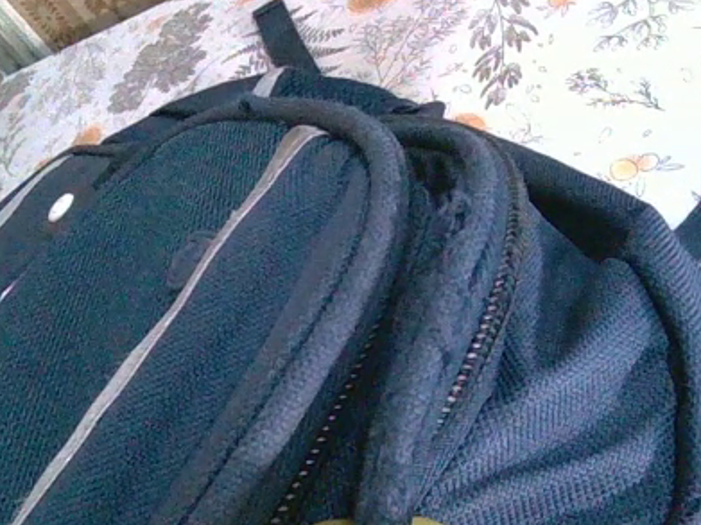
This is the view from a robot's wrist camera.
In terms of distance from the camera, does the spot at pixel (502, 20) exceed the spot at pixel (400, 219)?
Yes.

Would you say the spot at pixel (334, 479) sits under 1.7 in away from the camera?
No.

Depth to the spot at pixel (526, 411), please. Measure in inches.
4.4 in.

Please tell me the depth of the spot at pixel (275, 301) as seen from the camera. Measure in inches.
4.5 in.

Can you estimate how far the spot at pixel (275, 301) is from the spot at pixel (467, 280), in inches?
1.3 in.

Estimate how far the spot at pixel (502, 20) lies from the spot at pixel (334, 479) in the physical scene. Measure in inches.
13.9 in.

What is the distance between the camera and the spot at pixel (467, 280), in inches?
4.0 in.

What's the distance to the spot at pixel (510, 404) from the camera position, in inches?
4.4 in.

